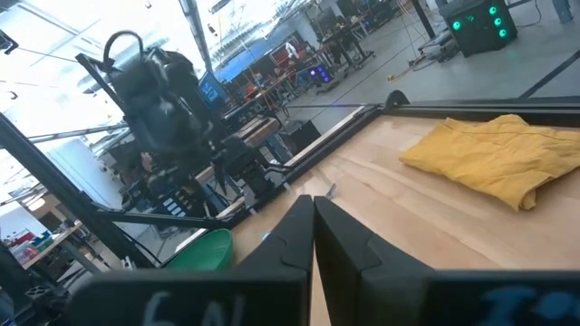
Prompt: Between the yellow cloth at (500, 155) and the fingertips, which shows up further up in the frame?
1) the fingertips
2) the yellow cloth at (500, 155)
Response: 2

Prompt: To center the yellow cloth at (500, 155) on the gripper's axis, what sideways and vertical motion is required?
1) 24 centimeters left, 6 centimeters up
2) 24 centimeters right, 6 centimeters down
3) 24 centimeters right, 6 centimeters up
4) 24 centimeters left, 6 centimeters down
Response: 2

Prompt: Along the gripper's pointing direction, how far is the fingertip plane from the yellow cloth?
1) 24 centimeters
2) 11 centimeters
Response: 1

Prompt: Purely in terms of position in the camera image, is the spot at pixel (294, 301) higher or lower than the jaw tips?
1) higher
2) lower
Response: 2

